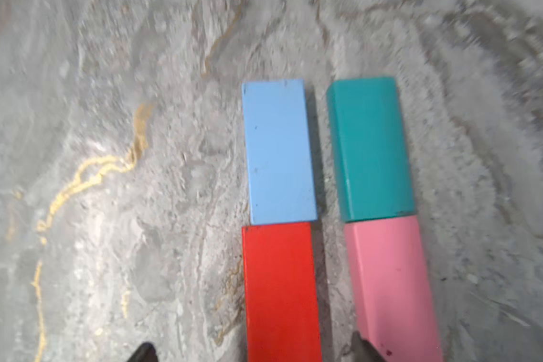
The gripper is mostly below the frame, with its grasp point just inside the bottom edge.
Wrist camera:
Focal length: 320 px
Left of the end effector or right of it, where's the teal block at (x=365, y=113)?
I'm going with right.
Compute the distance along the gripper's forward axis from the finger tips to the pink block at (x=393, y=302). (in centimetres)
3.4 cm ahead.
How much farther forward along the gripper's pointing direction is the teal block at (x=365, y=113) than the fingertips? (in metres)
It's 0.077 m.
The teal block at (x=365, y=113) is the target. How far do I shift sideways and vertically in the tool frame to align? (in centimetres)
It's 4.7 cm right and 4.8 cm up.
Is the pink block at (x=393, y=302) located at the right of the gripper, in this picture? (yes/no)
Yes.
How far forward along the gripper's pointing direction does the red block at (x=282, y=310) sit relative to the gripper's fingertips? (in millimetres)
31 mm ahead.
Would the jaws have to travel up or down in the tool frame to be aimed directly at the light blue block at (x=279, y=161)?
Go up.
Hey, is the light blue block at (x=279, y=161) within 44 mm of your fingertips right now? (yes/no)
No.
